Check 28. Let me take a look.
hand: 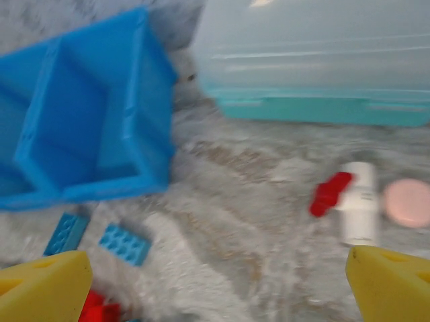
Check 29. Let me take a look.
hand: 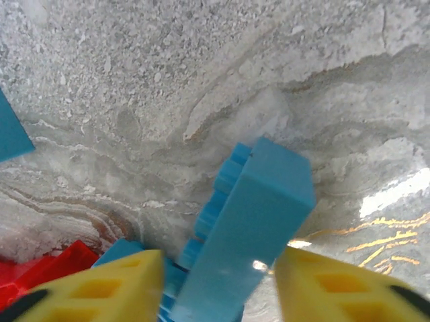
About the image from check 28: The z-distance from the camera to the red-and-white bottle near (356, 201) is 0.250 m.
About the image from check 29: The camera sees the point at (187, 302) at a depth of 0.094 m.
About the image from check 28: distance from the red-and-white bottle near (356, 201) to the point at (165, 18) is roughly 0.390 m
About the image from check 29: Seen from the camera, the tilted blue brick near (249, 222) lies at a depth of 0.073 m.
